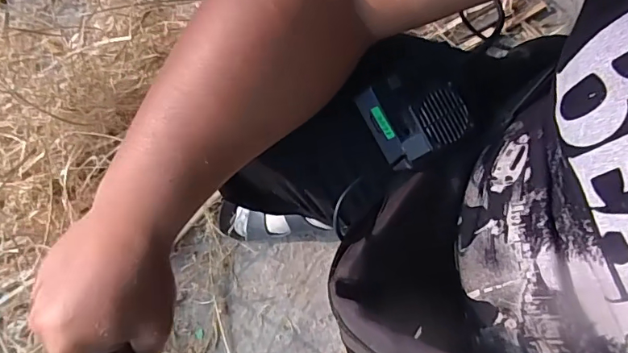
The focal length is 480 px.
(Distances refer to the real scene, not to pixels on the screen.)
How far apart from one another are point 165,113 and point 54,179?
20.50 inches

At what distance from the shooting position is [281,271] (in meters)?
0.76

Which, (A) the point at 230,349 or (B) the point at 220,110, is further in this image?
(A) the point at 230,349

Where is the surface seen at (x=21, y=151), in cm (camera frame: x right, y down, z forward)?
(-42.8, -3.6, 69.5)

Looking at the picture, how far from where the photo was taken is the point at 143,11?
68.3 cm

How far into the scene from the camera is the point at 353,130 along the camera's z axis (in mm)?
371

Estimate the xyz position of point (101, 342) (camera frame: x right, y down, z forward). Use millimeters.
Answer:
(-136, 106, 303)

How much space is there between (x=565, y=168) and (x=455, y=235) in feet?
0.40

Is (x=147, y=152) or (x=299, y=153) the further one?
(x=299, y=153)

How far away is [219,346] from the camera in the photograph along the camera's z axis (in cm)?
73.4

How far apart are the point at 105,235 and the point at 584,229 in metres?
0.28

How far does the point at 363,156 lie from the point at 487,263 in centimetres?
12.3

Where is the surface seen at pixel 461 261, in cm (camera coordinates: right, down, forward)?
(10.8, 6.2, 34.9)

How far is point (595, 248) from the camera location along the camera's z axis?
241 millimetres

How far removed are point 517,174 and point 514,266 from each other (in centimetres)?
6.0

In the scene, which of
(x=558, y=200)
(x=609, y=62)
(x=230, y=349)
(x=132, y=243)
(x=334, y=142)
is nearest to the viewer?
(x=609, y=62)

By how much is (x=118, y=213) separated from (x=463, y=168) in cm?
24.4

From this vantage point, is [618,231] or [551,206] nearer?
[618,231]

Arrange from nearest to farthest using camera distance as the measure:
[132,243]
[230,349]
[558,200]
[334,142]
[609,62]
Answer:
1. [609,62]
2. [558,200]
3. [132,243]
4. [334,142]
5. [230,349]

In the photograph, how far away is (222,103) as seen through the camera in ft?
0.93

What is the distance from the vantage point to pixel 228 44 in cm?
27.2

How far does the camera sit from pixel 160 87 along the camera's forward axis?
29.2 cm

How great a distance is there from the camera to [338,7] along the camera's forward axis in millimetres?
289
